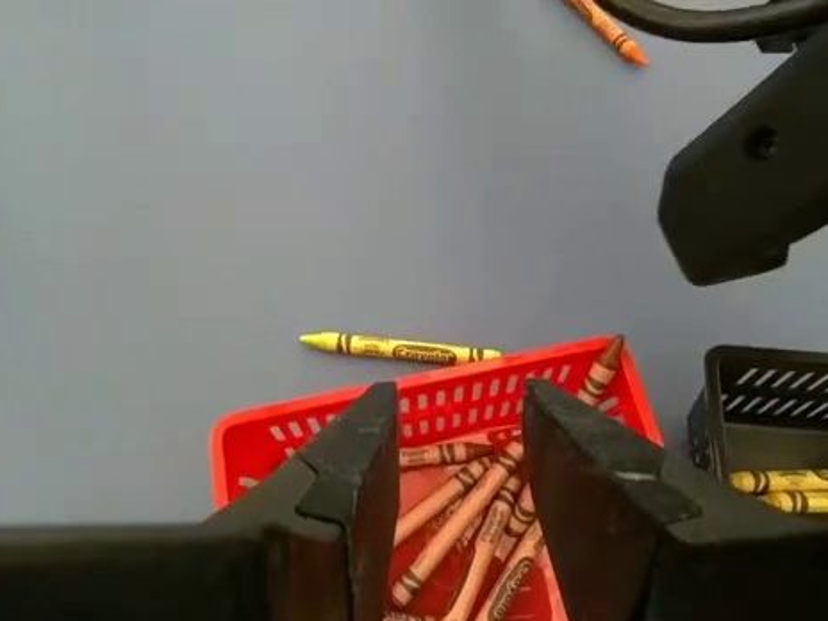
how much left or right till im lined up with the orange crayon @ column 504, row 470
Probably 3.0 cm right.
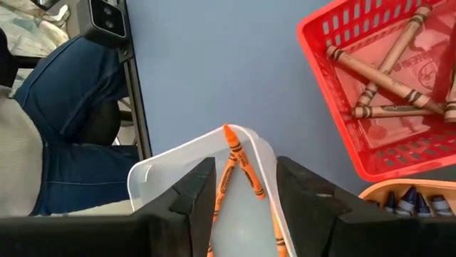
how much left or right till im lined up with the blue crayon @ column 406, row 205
Probably 11.8 cm right.
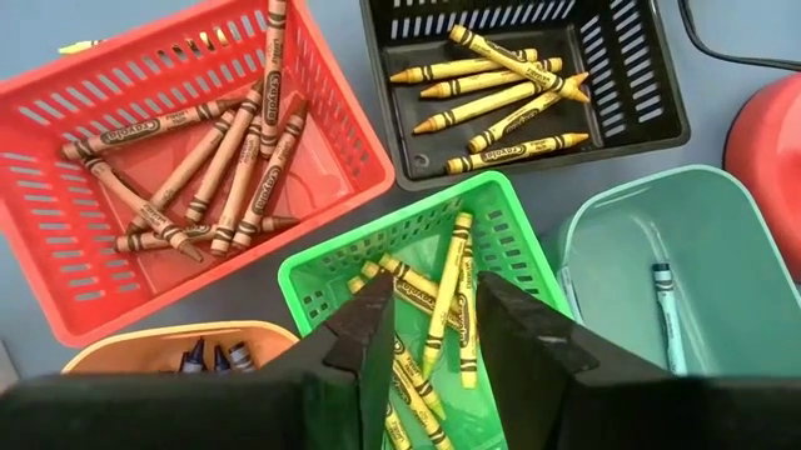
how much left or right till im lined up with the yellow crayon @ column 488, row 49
Probably 4.2 cm right.
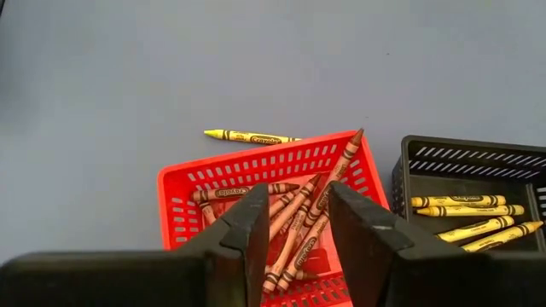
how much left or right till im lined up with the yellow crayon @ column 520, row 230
Probably 19.8 cm right.
